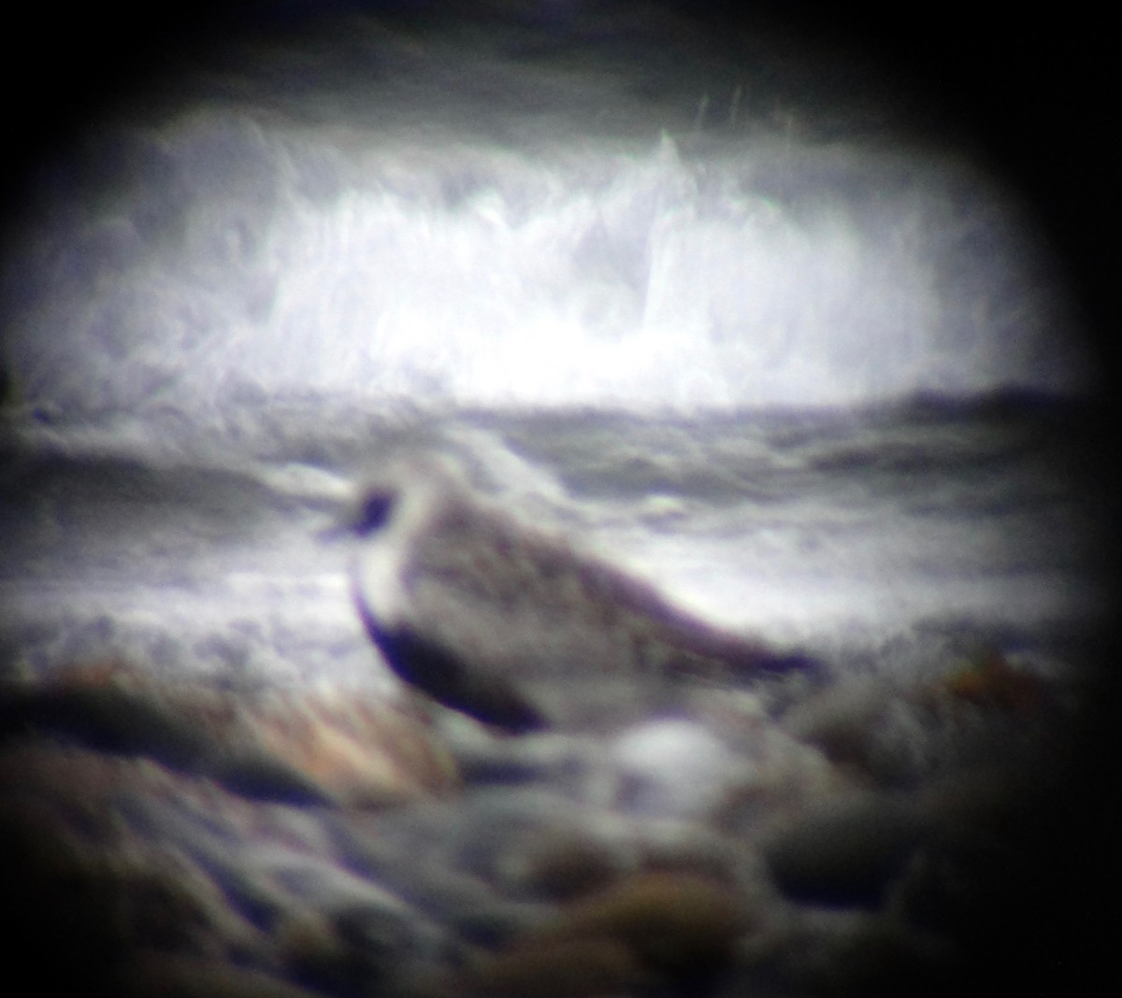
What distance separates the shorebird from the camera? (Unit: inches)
18.9 inches
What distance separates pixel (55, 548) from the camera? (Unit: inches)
26.8 inches
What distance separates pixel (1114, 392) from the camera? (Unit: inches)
25.4 inches
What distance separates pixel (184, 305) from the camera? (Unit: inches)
26.5 inches
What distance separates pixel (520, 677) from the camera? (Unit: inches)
18.0 inches
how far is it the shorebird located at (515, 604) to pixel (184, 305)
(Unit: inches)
15.3 inches
